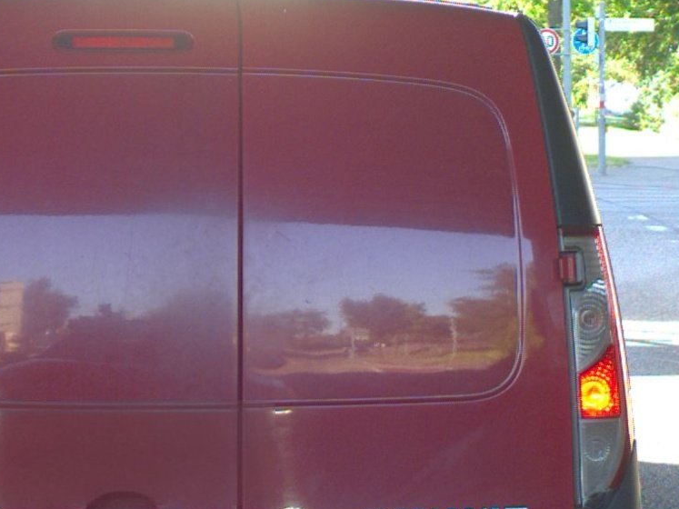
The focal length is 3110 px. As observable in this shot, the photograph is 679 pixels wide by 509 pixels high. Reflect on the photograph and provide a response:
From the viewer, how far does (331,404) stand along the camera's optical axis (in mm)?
5117

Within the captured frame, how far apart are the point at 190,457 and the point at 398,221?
52 centimetres

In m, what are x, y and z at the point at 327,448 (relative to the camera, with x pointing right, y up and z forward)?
(-0.02, -0.32, 5.10)

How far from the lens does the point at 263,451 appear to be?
510cm

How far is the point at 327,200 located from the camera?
515 centimetres

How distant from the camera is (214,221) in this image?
5.11m

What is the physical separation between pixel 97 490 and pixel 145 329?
0.28 meters

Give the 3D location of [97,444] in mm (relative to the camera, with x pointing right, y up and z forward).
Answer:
(-397, -312, 5128)

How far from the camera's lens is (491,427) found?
5136mm

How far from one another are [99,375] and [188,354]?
15 cm

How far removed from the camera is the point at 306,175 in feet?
16.9

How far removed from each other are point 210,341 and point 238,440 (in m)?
0.17

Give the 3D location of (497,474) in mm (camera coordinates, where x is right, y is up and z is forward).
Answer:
(260, -360, 5139)

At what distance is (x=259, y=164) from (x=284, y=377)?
352 millimetres

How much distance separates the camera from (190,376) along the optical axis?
5058mm

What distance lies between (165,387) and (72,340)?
171 millimetres

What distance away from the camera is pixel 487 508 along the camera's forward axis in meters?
5.17

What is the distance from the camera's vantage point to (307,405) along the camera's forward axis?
512 cm
